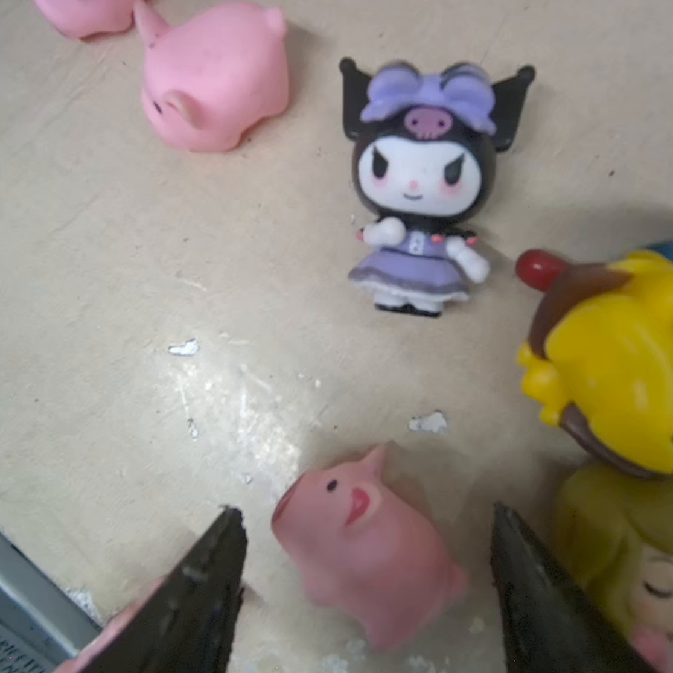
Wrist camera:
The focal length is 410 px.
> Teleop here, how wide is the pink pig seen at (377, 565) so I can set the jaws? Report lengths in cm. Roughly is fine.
3cm.
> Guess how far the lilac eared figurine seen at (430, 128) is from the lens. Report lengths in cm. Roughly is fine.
10cm.
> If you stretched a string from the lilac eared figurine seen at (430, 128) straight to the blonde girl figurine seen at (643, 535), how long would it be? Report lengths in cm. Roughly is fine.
9cm.
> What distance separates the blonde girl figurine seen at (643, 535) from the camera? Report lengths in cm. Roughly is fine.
8cm.
